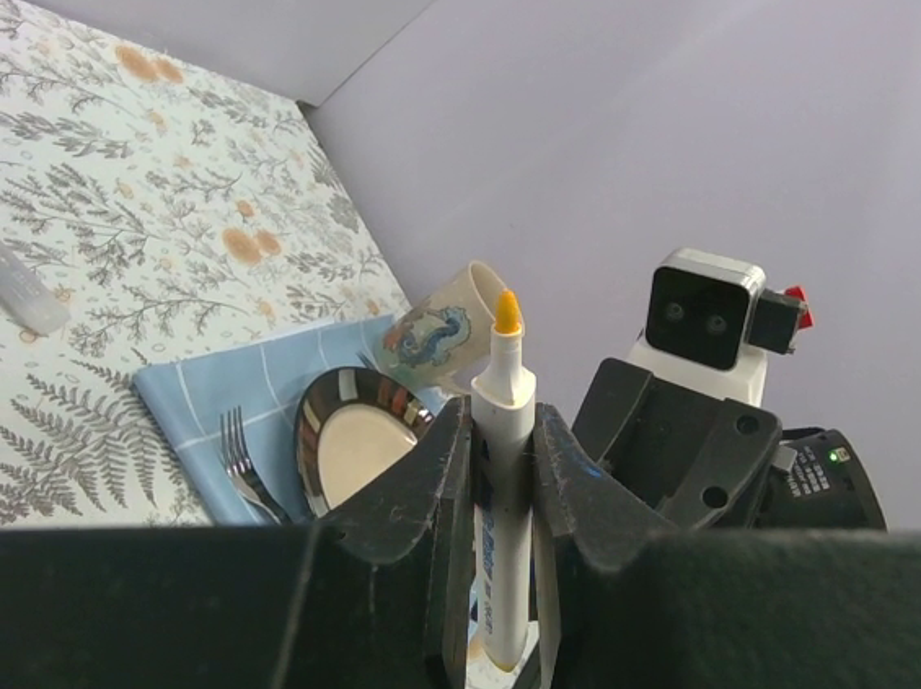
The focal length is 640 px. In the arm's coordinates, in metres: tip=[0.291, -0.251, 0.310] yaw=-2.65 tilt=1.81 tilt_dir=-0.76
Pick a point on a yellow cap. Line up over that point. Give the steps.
Yellow cap: pixel (509, 316)
Spot straight below the gripper: below the picture
Error right in the picture: about -0.028 m
Error up in the picture: about -0.025 m (measured parallel to the ground, though from here the point appears above the landing spot)
Picture right, in the arm's axes = (cos(yaw), sin(yaw)) = (cos(-2.65), sin(-2.65)) = (-0.882, -0.472)
Picture up, in the arm's axes = (-sin(yaw), cos(yaw)) = (0.472, -0.882)
Move = error right * picture right + error up * picture up = -0.028 * (-0.882, -0.472) + (-0.025) * (0.472, -0.882) = (0.013, 0.035) m
Target = tip + move = (0.291, -0.251) + (0.013, 0.035) = (0.304, -0.216) m
Distance to move = sqrt(0.013^2 + 0.035^2) = 0.037 m
Lined up to begin with (within 0.02 m)? 0.037 >= 0.02, so no
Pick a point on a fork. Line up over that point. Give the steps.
Fork: pixel (240, 471)
Spot straight below the gripper: below the picture
Error right in the picture: about 0.046 m
Error up in the picture: about 0.222 m
Picture right, in the arm's axes = (cos(yaw), sin(yaw)) = (cos(-2.65), sin(-2.65)) = (-0.882, -0.472)
Picture up, in the arm's axes = (-sin(yaw), cos(yaw)) = (0.472, -0.882)
Move = error right * picture right + error up * picture up = 0.046 * (-0.882, -0.472) + 0.222 * (0.472, -0.882) = (0.064, -0.218) m
Target = tip + move = (0.291, -0.251) + (0.064, -0.218) = (0.355, -0.469) m
Distance to move = sqrt(0.064^2 + (-0.218)^2) = 0.227 m
Lined up to begin with (within 0.02 m)? 0.227 >= 0.02, so no
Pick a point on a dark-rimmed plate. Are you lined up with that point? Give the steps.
Dark-rimmed plate: pixel (349, 386)
Spot straight below the gripper: below the picture
Error right in the picture: about 0.084 m
Error up in the picture: about 0.356 m
Picture right, in the arm's axes = (cos(yaw), sin(yaw)) = (cos(-2.65), sin(-2.65)) = (-0.882, -0.472)
Picture up, in the arm's axes = (-sin(yaw), cos(yaw)) = (0.472, -0.882)
Move = error right * picture right + error up * picture up = 0.084 * (-0.882, -0.472) + 0.356 * (0.472, -0.882) = (0.094, -0.354) m
Target = tip + move = (0.291, -0.251) + (0.094, -0.354) = (0.385, -0.605) m
Distance to move = sqrt(0.094^2 + (-0.354)^2) = 0.366 m
Lined up (within 0.02 m)? 0.366 >= 0.02, so no
